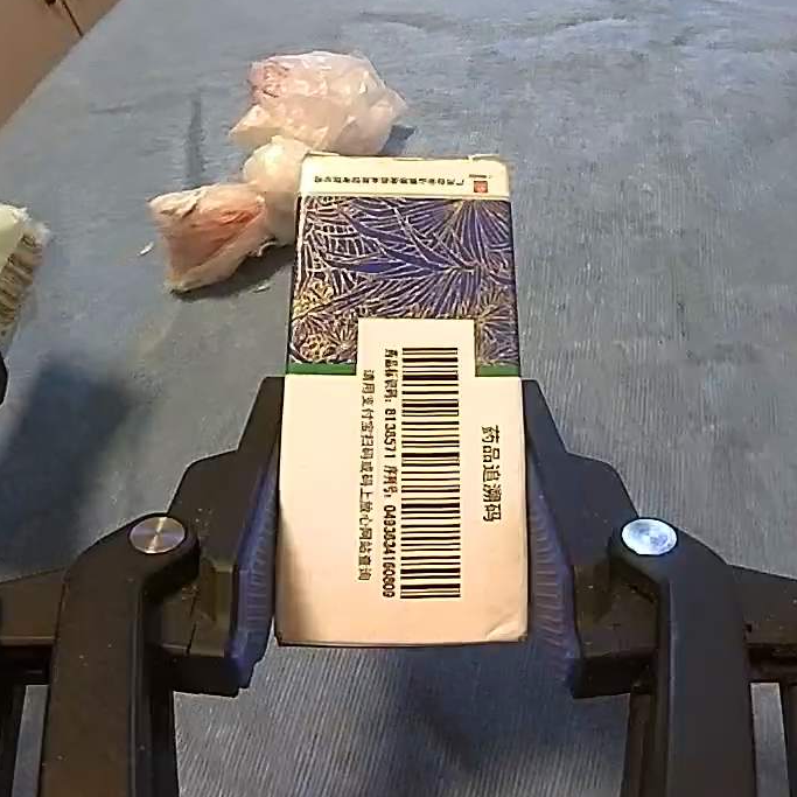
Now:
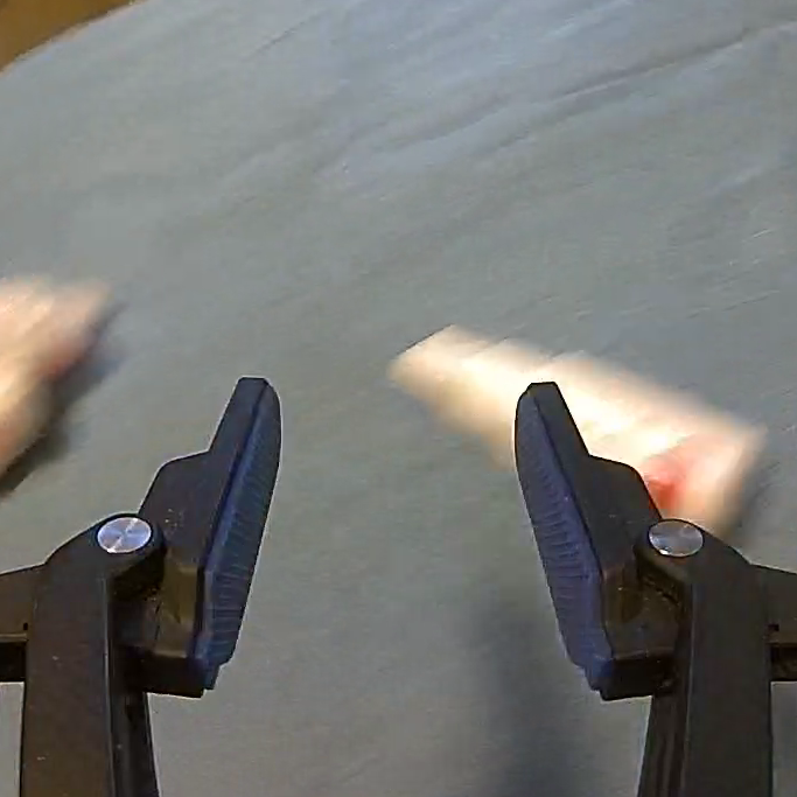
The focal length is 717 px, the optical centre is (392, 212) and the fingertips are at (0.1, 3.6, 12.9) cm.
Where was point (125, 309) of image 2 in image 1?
[429, 125]
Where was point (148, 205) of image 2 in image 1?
[446, 42]
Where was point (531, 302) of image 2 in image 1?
out of view
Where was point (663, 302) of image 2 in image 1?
out of view
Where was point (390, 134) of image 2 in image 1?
[735, 37]
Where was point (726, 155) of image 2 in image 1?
out of view
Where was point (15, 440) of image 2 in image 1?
[267, 232]
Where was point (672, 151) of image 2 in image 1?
out of view
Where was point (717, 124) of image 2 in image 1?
out of view
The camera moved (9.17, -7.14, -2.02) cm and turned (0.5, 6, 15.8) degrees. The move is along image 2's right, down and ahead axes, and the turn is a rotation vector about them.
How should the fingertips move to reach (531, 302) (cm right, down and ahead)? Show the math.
Match in image 1: out of view, so can't triangulate
Depth ≈ 22.6 cm
Right of the camera = (x - centre x) × depth / focal length = (531 - 392) × 22.6 / 717 = 4.4 cm
Down from the camera = (y - centre y) × depth / focal length = (302 - 212) × 22.6 / 717 = 2.8 cm
Offset = (right, down, depth) - fingertips = (4.4, 2.8, 22.6) - (0.1, 3.6, 12.9) = (4.3, -0.8, 9.7) cm
Between the fingers? no
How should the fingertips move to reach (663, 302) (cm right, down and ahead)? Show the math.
Match in image 1: out of view, so can't triangulate
Depth ≈ 20.6 cm
Right of the camera ≈ 8.2 cm
Down from the camera ≈ 2.7 cm
Offset = (right, down, depth) - fingertips = (8.2, 2.7, 20.6) - (0.1, 3.6, 12.9) = (8.1, -0.9, 7.7) cm
Between the fingers? no
